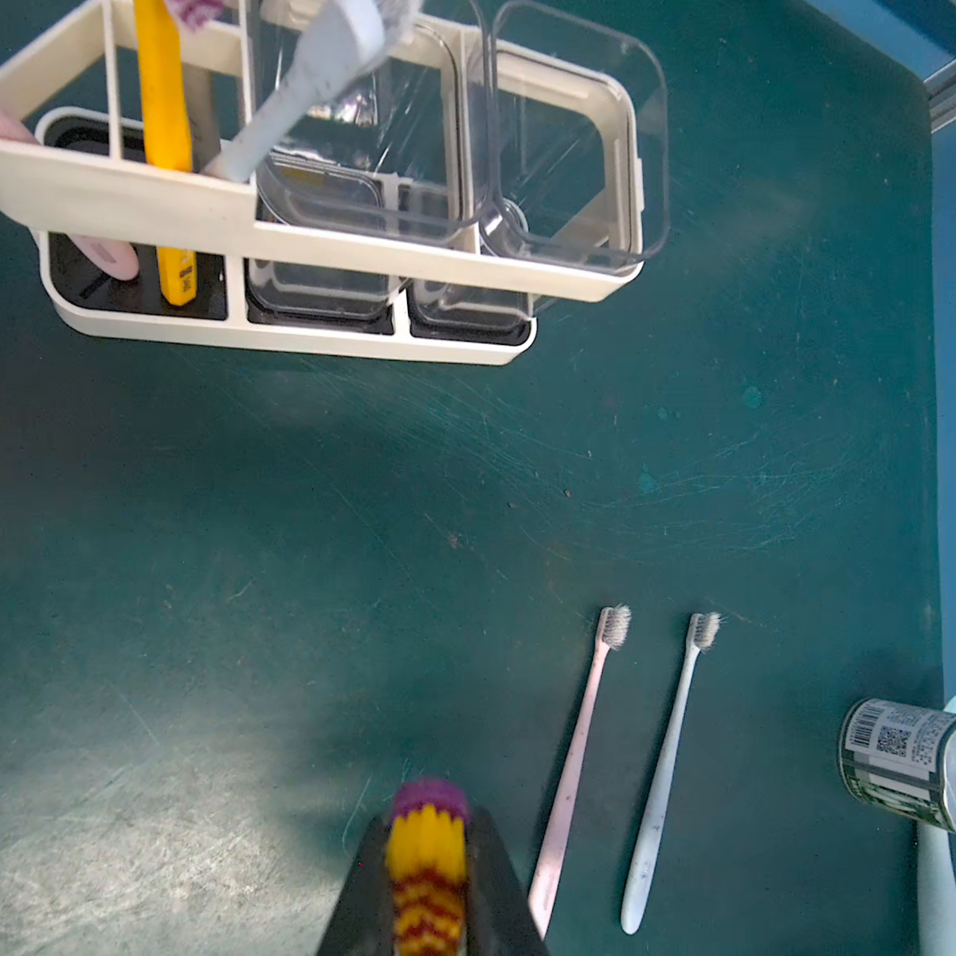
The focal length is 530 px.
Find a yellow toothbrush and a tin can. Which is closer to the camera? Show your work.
Yellow toothbrush: at (165, 117), depth: about 13.7 cm
Tin can: at (919, 758), depth: about 35.1 cm
Compare the depths: 13.7 < 35.1
Answer: yellow toothbrush
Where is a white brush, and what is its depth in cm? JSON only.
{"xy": [707, 622], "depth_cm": 33.8}
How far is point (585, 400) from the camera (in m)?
0.323
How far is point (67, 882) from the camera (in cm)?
21.6
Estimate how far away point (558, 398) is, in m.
0.316
